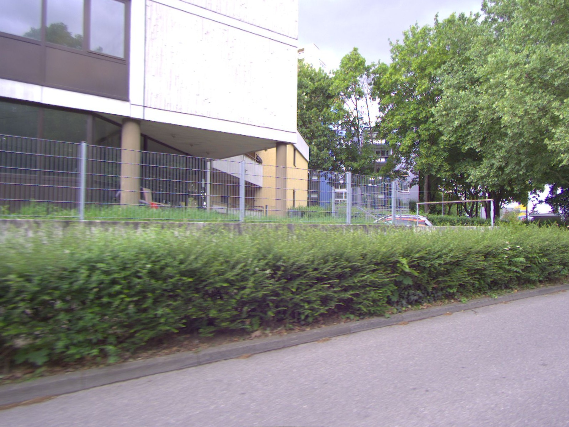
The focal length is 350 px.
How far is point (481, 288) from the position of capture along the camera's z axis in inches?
260

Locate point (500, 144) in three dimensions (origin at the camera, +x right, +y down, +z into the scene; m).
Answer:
(14.51, -4.46, 23.43)

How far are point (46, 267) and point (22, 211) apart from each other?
394 cm

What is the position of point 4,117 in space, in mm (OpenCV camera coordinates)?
(-6675, -2196, 8431)

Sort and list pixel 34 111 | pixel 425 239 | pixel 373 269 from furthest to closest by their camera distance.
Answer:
pixel 34 111
pixel 425 239
pixel 373 269

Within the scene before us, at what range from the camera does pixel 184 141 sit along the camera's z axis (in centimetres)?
1062

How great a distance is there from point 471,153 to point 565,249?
26416 mm

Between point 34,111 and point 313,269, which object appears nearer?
point 313,269

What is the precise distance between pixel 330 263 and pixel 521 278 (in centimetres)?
547

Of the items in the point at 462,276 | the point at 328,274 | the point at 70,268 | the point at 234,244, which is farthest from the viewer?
the point at 462,276

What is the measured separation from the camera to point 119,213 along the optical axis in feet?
19.5

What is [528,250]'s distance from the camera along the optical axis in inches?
282

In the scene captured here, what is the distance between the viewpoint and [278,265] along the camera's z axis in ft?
13.5

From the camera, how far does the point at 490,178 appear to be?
81.6 feet

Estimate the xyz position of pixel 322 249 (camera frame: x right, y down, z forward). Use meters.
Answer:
(0.48, 0.45, 4.47)

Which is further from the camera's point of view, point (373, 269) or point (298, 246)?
point (373, 269)

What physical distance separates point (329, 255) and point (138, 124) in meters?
6.62

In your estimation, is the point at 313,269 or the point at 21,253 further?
the point at 313,269

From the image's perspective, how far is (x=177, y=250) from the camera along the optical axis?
12.0 feet

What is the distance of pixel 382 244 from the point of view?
5.14m

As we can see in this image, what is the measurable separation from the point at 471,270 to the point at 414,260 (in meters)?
1.79

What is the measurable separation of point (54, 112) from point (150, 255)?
21.5ft

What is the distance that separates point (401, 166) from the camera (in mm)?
43721
